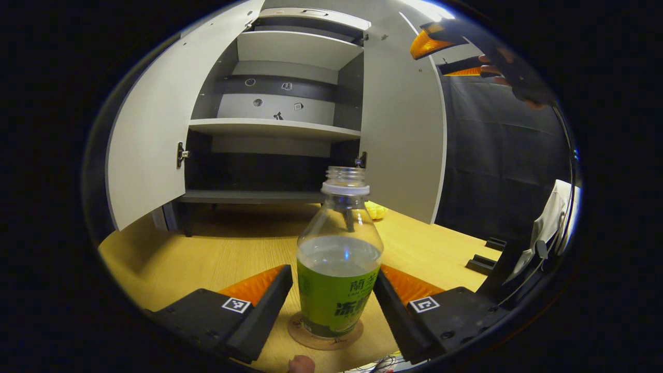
> distance camera the spot at column 226, row 281
Measure in inches. Answer in JSON.
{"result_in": 8.0}
> Which sits closer to the camera, the spot at column 245, row 237 or the spot at column 422, row 105, in this frame? Answer in JSON.
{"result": "spot at column 422, row 105"}
> What's the distance to the spot at column 231, row 122 from the camera position (inches)? Answer in JSON.
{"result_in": 11.3}
> Which is nearer to the camera, would you say: the spot at column 380, row 154 or the spot at column 427, row 290? Answer in JSON.
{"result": "spot at column 427, row 290"}
> Estimate how far from the lens the spot at column 234, row 134 is. Measure in inches. Answer in JSON.
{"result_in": 17.3}
